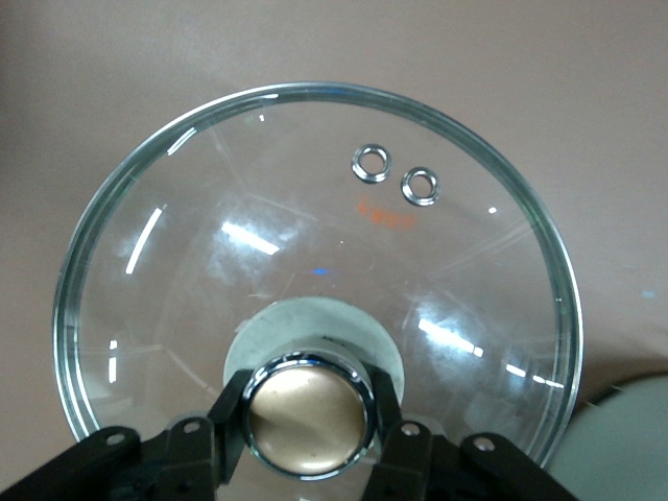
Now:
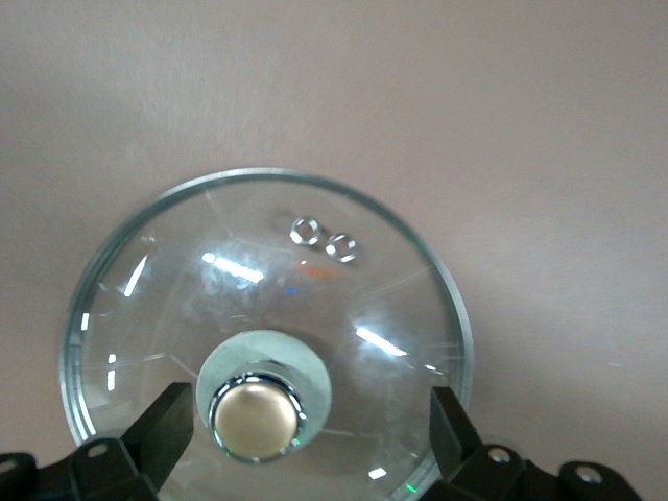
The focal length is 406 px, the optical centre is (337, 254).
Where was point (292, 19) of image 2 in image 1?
[286, 35]
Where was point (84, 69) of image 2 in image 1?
[157, 71]
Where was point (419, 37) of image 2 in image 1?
[367, 45]
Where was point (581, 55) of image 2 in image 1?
[477, 55]
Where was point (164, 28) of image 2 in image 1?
[205, 43]
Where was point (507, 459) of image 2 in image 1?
on the gripper
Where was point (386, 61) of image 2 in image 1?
[346, 61]
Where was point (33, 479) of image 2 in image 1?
on the gripper
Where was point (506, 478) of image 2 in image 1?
on the gripper
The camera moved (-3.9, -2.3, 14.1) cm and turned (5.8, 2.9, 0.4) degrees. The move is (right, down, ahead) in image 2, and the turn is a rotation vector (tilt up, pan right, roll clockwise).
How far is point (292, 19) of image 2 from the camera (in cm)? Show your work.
Match in image 1: (286, 35)
Lens distortion: small
Corrected for the turn = (286, 35) rotated by (-5.8, -2.9, -0.4) degrees = (267, 84)
Shift in y = 84 - 19 = 65 px
Pixels from centre = 84 - 254 = -170 px
Depth = (focal length * move down - pixels from centre * move ahead) / shift = (406 * (-2.3) - (-170) * 14.1) / 65 = (-933.8 - (-2397)) / 65 = 1463.2 / 65 = 22.5 cm
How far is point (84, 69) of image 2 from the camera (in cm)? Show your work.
Match in image 1: (157, 71)
Lens distortion: small
Corrected for the turn = (157, 71) rotated by (-5.8, -2.9, -0.4) degrees = (138, 116)
Shift in x = 138 - 84 = 54 px
Pixels from centre = 138 - 337 = -199 px
Depth = (focal length * move right - pixels from centre * move ahead) / shift = (406 * (-3.9) - (-199) * 14.1) / 54 = (-1583.4 - (-2805.9)) / 54 = 1222.5 / 54 = 22.6 cm
